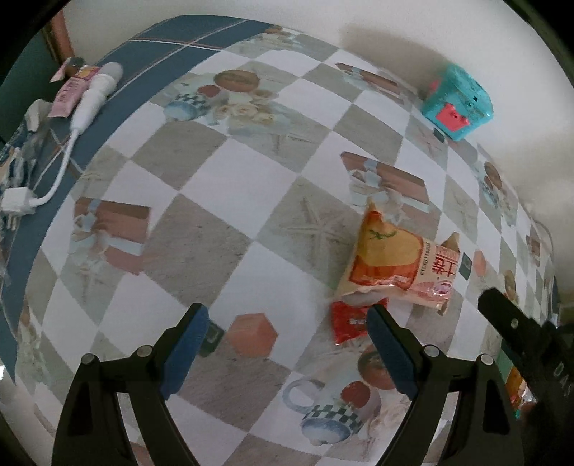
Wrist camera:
- Given 5 cm, is the point at (212, 388) nearer the camera than that? Reply YES or NO.
- NO.
- Given 6 cm, is the point at (333, 267) nearer the camera than that? Reply YES or NO.
- NO.
- Given 30 cm, is the point at (233, 334) nearer the camera than that? Reply YES or NO.
- YES.
- Given 9 cm, is the point at (329, 421) nearer the camera than that? Reply YES or NO.
- NO.
- Given 8.7 cm, is the point at (229, 235) nearer the camera than that? Reply YES or NO.
- NO.
- Given 29 cm, is the point at (199, 381) nearer the camera than that? Reply YES or NO.
- YES.
